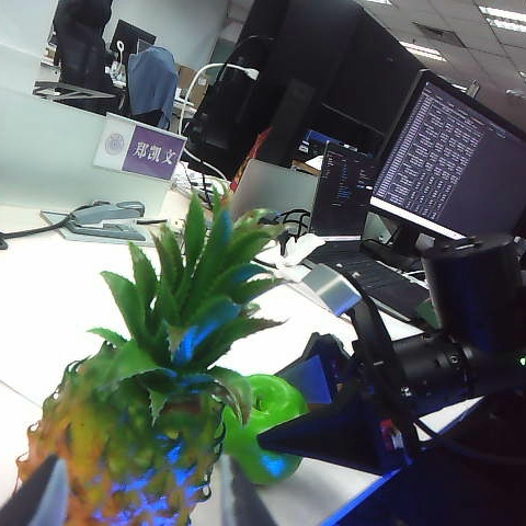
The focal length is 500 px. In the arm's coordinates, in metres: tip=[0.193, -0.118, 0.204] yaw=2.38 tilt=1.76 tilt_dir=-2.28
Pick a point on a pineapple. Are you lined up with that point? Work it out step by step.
Pineapple: at (138, 437)
Where the gripper would land if it went straight down: below the image
Error right in the image ≈ 0.011 m
Error up in the image ≈ 0.116 m
Image right, in the arm's axes = (cos(yaw), sin(yaw)) = (cos(2.38), sin(2.38)) = (-0.724, 0.690)
Image up, in the arm's axes = (-sin(yaw), cos(yaw)) = (-0.690, -0.724)
Move = error right * image right + error up * image up = 0.011 * (-0.724, 0.690) + 0.116 * (-0.690, -0.724) = (-0.088, -0.076) m
New position = tip + move = (0.193, -0.118) + (-0.088, -0.076) = (0.105, -0.194) m
Distance to move = sqrt((-0.088)^2 + (-0.076)^2) = 0.116 m
Lined up (within 0.02 m)? 0.116 >= 0.02, so no
